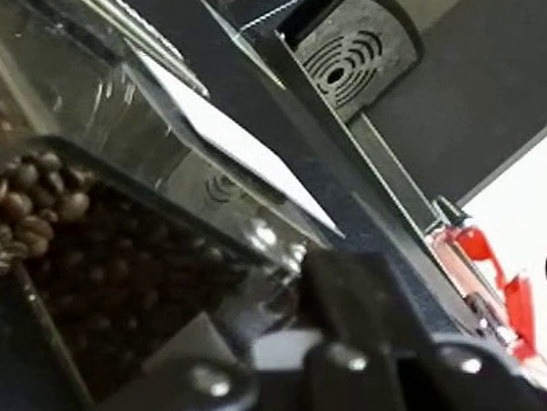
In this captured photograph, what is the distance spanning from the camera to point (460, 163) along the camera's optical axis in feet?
2.980

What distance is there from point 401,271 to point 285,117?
0.389 ft

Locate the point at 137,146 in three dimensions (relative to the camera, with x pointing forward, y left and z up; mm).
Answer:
(199, 28, 12)

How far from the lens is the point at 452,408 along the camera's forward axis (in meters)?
0.119

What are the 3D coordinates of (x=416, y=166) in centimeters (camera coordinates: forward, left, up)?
(92.4, -13.0, 3.6)

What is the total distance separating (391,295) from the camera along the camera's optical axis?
156 millimetres

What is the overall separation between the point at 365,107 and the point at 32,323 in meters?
0.695

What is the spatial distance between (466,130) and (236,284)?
0.693 metres

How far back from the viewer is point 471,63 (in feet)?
3.025

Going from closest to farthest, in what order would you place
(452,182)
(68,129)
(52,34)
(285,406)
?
1. (285,406)
2. (68,129)
3. (52,34)
4. (452,182)

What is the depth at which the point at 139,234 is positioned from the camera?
26.9 centimetres

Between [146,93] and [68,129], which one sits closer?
[68,129]

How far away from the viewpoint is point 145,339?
259 millimetres

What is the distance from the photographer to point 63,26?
235mm

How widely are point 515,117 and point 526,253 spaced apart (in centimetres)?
12.4

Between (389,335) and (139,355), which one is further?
(139,355)

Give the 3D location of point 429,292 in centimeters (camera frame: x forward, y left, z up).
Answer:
(46.7, -7.2, -4.1)

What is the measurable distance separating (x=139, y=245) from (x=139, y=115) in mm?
53

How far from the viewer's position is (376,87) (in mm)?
923

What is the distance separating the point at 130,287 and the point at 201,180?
0.169 ft

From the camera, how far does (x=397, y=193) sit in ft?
2.905

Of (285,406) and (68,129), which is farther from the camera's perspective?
(68,129)

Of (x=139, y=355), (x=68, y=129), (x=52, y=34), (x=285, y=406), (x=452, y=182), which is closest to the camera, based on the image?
(x=285, y=406)
